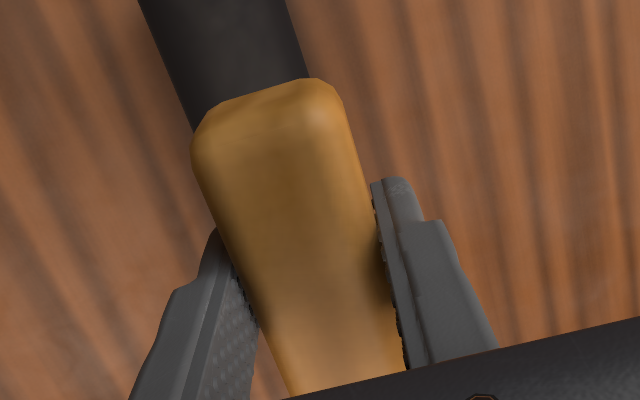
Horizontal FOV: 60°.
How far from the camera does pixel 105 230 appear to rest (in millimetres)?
345

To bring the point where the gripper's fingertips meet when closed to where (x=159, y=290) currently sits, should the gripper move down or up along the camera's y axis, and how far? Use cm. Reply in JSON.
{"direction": "down", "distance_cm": 5.2}

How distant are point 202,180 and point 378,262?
4.4cm

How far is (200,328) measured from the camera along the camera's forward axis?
11.1cm

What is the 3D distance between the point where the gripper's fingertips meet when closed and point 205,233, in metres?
0.22

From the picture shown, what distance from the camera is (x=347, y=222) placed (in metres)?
0.12

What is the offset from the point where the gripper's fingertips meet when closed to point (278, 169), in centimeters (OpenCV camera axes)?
(-0.7, -1.5, -4.3)

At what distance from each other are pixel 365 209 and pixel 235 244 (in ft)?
0.10

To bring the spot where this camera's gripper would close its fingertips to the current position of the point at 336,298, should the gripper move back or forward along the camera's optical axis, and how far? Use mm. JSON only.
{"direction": "back", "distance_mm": 29}

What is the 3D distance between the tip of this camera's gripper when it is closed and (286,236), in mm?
37

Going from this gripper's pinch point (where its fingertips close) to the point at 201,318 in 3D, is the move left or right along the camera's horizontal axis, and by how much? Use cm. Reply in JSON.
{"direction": "left", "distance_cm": 2.3}

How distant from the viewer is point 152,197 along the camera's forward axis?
346 mm

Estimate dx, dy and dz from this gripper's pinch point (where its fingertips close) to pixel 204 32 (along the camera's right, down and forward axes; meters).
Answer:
(-0.053, -0.087, 0.103)

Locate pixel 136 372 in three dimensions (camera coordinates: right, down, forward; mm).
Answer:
(-126, 119, 379)

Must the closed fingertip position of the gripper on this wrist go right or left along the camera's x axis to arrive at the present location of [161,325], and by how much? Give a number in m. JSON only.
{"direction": "left", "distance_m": 0.032}

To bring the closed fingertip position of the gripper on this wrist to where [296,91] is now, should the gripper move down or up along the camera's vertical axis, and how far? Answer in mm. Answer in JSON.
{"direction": "up", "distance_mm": 31}

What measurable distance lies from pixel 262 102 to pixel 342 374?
0.07 m

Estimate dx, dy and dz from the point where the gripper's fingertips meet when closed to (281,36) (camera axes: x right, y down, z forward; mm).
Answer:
(-18, -90, 119)

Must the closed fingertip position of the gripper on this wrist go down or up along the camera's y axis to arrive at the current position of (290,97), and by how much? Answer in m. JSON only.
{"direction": "up", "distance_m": 0.030}

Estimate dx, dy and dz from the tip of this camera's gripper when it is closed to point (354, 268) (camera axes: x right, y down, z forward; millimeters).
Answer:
(9, 7, -33)
